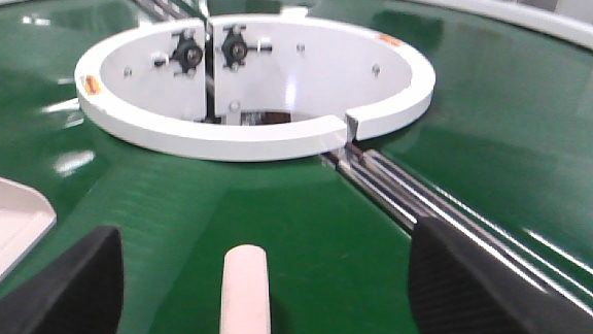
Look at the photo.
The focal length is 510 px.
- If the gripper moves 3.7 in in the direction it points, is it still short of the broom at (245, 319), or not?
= yes
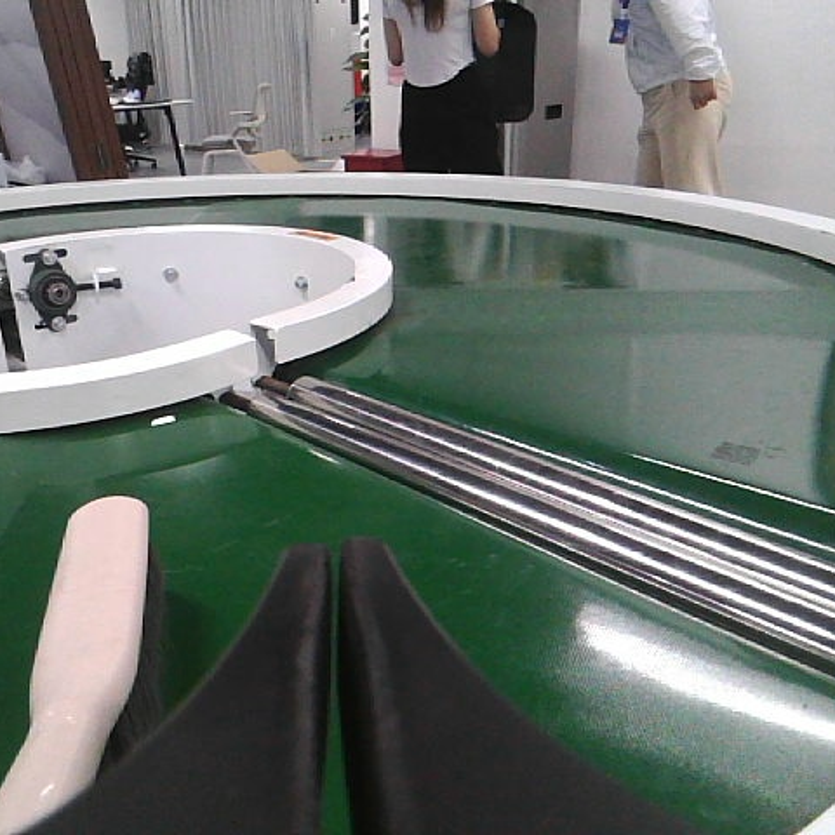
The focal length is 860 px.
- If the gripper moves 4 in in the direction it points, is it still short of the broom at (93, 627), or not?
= yes
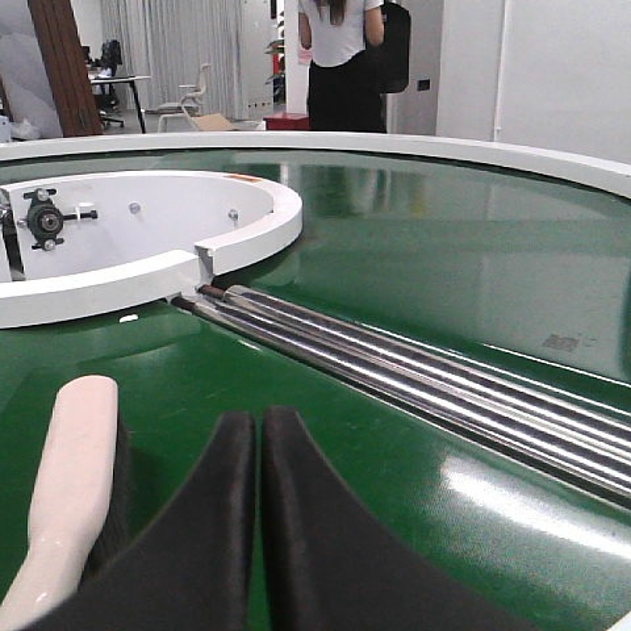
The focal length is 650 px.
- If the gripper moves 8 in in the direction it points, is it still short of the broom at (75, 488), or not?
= no
